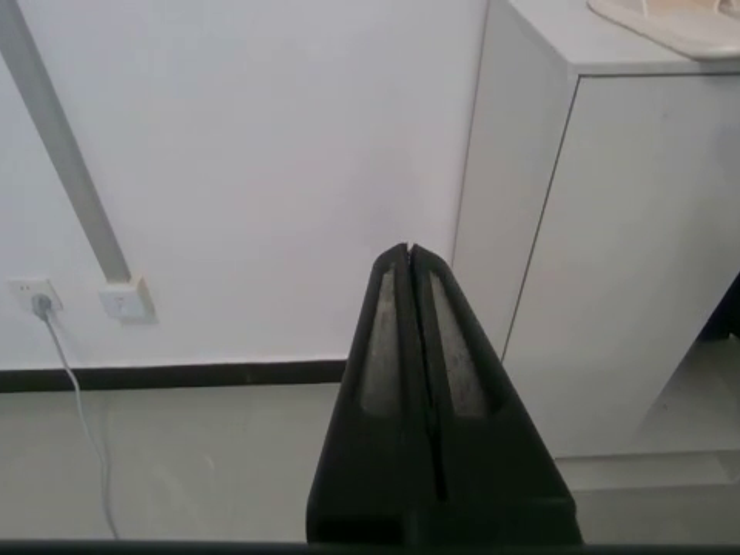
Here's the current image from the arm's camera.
Which lies at a shorter distance from the camera: pixel (247,484) or pixel (164,53)?
Answer:
It looks like pixel (164,53) is nearer.
Looking at this photo, what's the depth of pixel (668,276)?
Answer:
Around 21.5 in.
What is the distance between the camera and pixel (595,187)?
Answer:
Roughly 18.1 in.
distance from camera to pixel (652,503)?
Answer:
35.7 in from the camera.
Pixel (258,455): more than 20 in from the lens or not? Write 1 for yes and 0 for no.
Answer:
1
